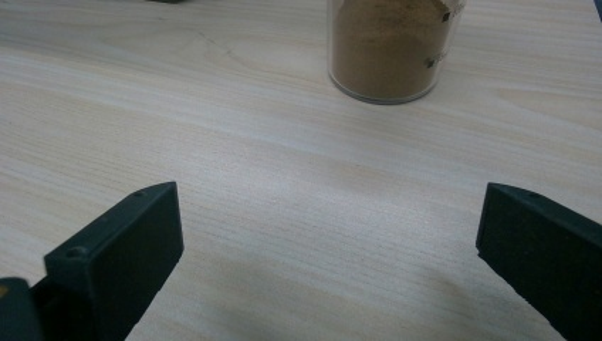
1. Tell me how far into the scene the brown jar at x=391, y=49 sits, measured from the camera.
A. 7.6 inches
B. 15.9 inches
A
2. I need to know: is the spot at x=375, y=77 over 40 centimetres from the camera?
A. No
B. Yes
A
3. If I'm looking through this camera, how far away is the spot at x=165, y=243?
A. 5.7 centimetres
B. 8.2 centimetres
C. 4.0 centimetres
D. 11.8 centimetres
B
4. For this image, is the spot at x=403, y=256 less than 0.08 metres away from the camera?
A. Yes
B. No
B
